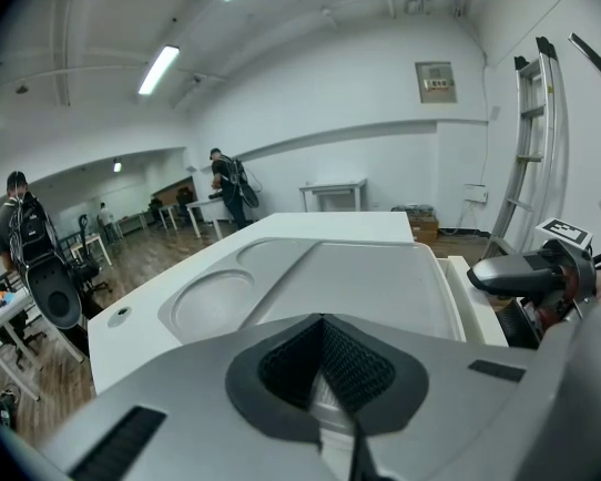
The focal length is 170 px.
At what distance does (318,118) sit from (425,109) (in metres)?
1.454

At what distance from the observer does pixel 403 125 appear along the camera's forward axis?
1.670 meters

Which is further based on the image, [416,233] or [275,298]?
[416,233]

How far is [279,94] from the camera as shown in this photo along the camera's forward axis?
84.75 inches

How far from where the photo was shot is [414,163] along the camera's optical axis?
5.936 feet

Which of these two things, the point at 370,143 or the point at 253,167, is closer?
the point at 370,143

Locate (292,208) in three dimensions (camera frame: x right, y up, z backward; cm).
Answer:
(-15.5, 57.1, -300.2)

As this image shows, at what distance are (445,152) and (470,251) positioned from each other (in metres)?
1.295

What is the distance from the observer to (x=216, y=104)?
2749 millimetres

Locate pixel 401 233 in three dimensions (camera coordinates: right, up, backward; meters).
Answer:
(0.270, 0.018, -0.399)

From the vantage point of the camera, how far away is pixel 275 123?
240.7cm

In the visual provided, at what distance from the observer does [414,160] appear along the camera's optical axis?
5.874 ft

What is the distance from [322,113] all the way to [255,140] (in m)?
1.295

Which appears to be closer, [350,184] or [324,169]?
[350,184]

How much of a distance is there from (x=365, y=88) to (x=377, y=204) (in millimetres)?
1650

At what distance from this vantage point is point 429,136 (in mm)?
1565

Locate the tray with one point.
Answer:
[372, 273]

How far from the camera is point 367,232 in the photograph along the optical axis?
445mm
